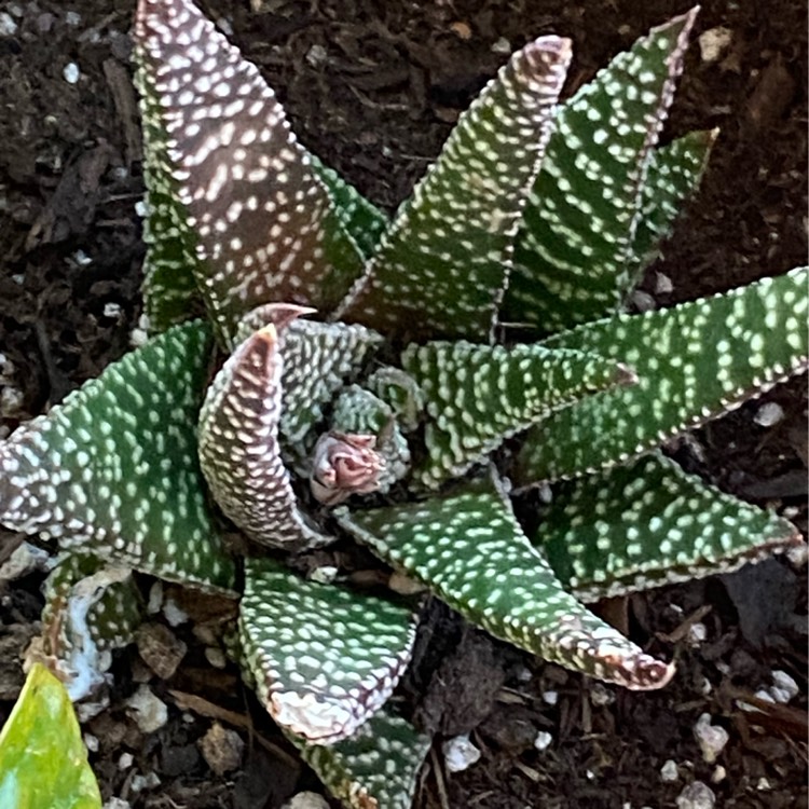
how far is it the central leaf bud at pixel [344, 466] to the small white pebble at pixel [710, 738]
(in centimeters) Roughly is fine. 7 centimetres
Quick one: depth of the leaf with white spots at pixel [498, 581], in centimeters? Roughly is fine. 21 centimetres
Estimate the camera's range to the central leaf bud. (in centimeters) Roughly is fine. 22 centimetres
